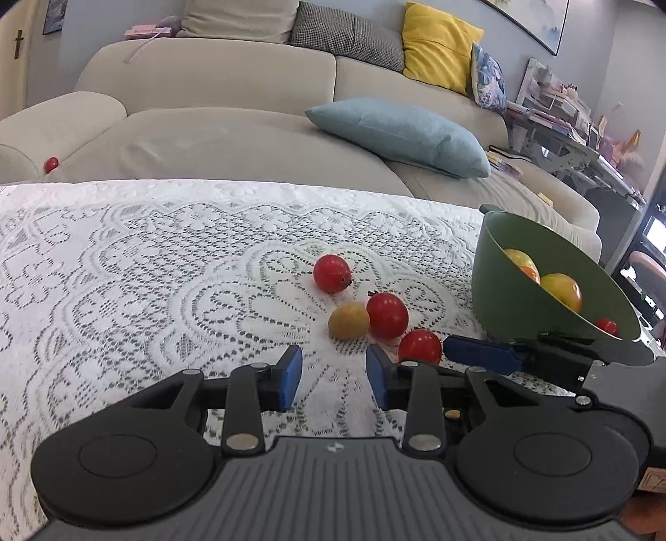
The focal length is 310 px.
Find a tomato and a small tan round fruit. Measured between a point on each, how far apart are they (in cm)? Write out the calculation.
Tomato: pixel (389, 316), depth ≈ 21.4 cm
Small tan round fruit: pixel (350, 320), depth ≈ 20.6 cm
Gap in the image plane ≈ 2.8 cm
Depth gap = 21.4 - 20.6 = 0.8 cm
Distance = √(gap in the image plane² + depth gap²) = √(2.8² + 0.8²) = 2.9 cm
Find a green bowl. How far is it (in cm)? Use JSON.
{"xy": [512, 307], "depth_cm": 20.2}
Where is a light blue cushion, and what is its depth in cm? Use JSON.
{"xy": [408, 134], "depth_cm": 63.4}
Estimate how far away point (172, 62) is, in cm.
76.3
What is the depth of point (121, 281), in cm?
20.3
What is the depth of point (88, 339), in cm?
15.4
